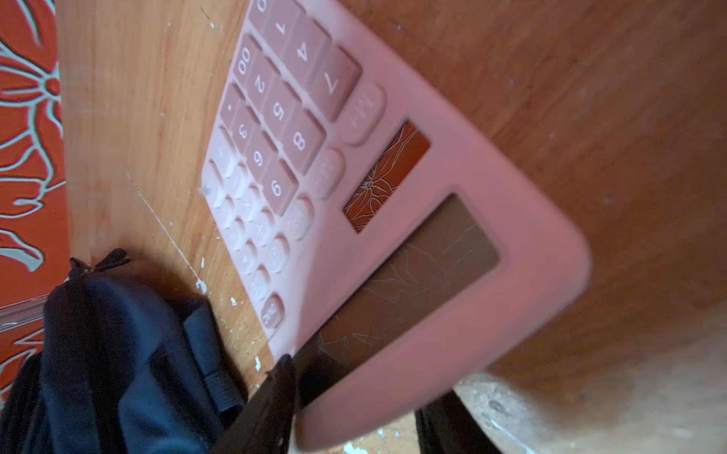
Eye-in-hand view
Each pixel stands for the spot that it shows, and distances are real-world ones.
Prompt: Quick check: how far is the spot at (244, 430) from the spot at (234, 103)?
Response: Roughly 118 millimeters.

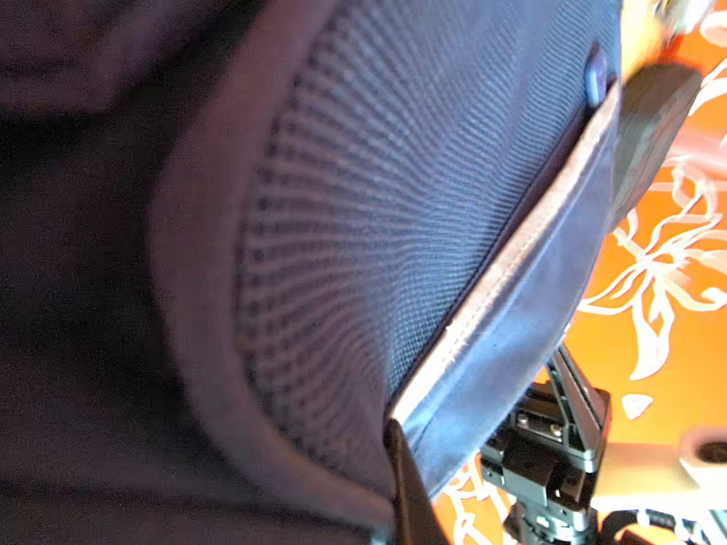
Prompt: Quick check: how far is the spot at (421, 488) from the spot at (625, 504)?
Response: Roughly 224 millimeters.

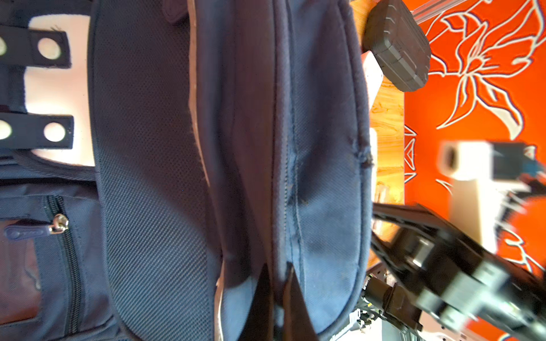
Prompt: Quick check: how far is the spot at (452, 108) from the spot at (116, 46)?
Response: Roughly 820 millimeters.

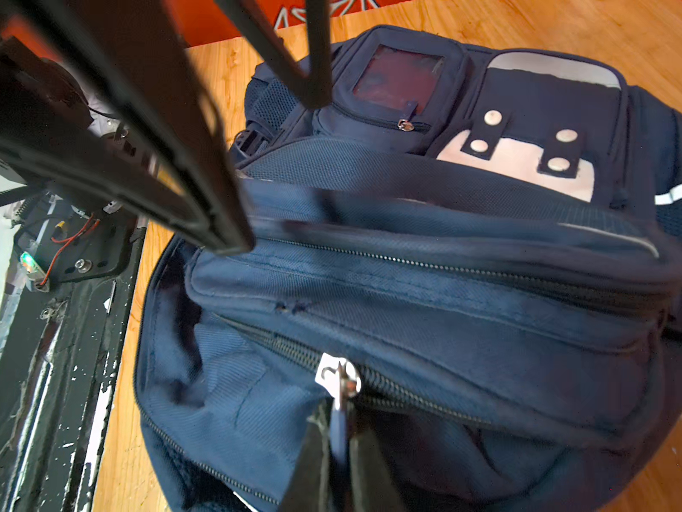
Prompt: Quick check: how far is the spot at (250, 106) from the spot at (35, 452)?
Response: Roughly 383 millimeters.

